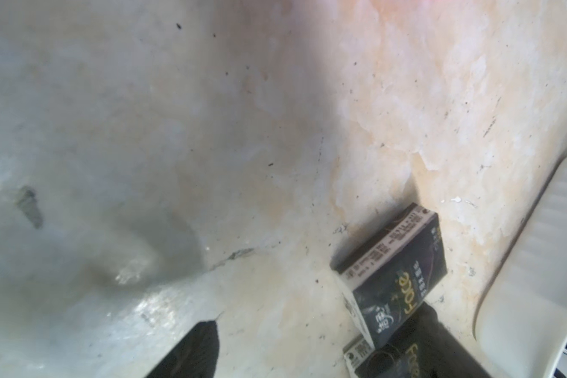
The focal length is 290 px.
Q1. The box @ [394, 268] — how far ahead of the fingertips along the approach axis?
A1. 0.044 m

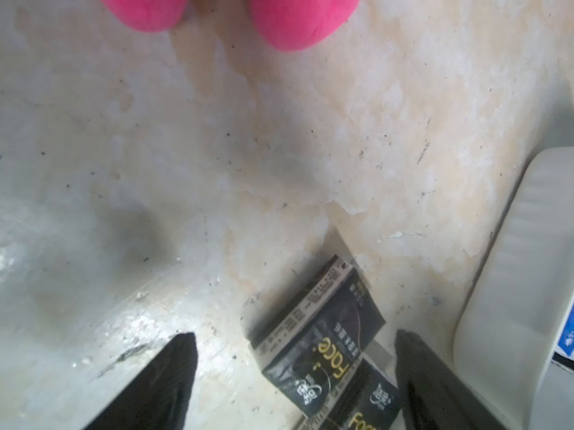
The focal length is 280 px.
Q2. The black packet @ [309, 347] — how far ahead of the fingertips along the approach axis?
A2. 0.024 m

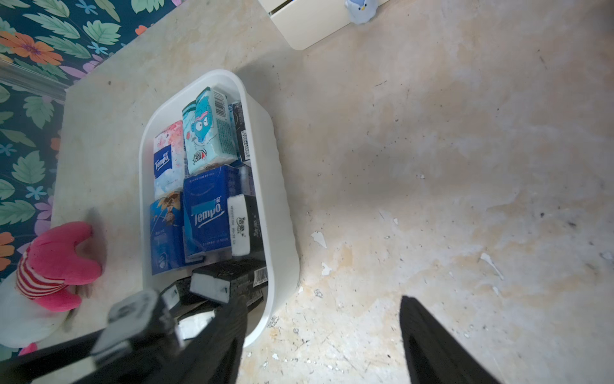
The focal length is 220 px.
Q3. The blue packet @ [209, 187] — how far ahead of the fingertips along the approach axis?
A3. 0.120 m

